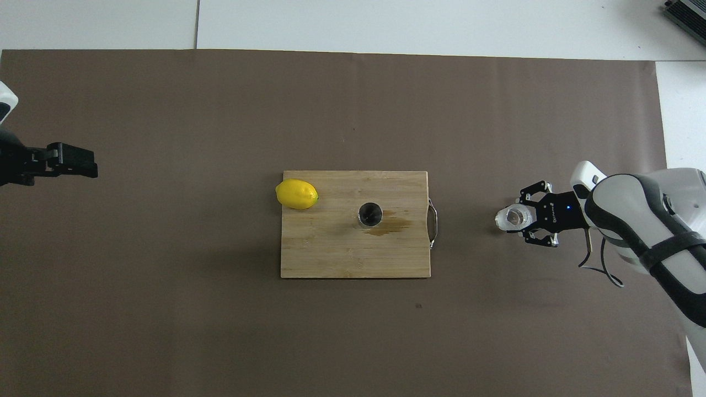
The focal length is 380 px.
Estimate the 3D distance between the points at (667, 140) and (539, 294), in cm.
48.6
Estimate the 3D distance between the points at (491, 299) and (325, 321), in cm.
37.9
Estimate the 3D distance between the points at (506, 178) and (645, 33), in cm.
53.0
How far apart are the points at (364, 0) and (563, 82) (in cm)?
53.8
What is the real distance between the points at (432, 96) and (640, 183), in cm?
49.7
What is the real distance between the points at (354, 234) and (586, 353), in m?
0.58
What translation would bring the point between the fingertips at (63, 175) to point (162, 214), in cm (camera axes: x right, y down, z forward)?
-0.6, 7.2, 30.3
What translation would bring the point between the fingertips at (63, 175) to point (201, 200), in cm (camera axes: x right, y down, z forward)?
7.6, 4.0, 31.8
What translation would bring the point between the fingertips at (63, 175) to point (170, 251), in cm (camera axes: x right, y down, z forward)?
1.5, 15.3, 29.3
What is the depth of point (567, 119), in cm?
91.6
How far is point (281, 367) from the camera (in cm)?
82.5
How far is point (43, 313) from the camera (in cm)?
82.6
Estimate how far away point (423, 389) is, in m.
0.82
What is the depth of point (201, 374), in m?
0.82
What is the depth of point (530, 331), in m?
0.85
